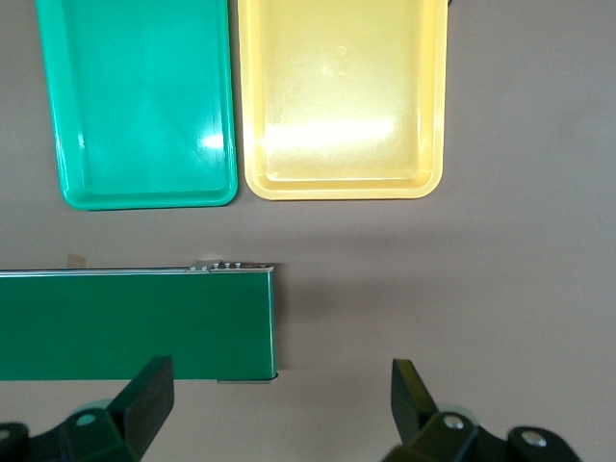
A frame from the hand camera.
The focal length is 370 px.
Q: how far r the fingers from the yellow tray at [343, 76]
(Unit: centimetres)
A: 44.1 centimetres
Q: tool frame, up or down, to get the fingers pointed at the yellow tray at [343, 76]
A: up
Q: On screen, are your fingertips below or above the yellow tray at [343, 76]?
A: below
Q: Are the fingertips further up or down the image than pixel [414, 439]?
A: up
